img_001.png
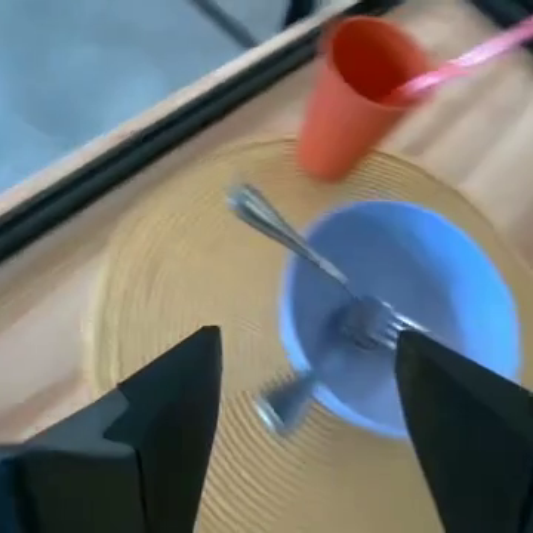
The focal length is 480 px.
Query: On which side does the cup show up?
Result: Right
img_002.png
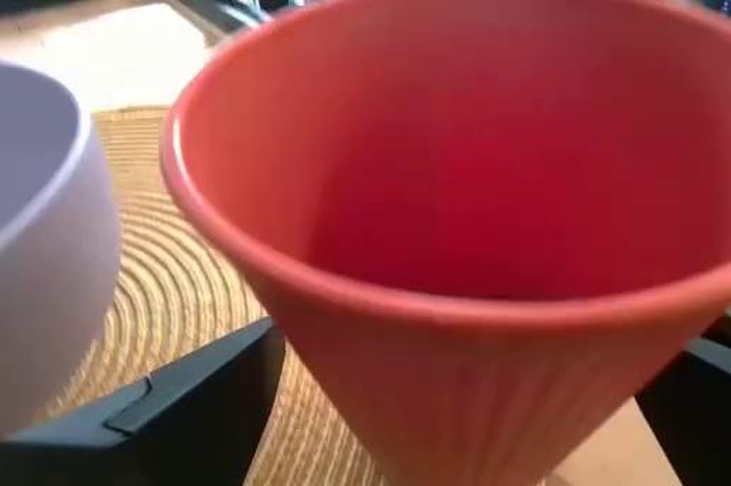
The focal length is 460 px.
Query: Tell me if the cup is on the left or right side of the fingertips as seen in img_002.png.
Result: Left
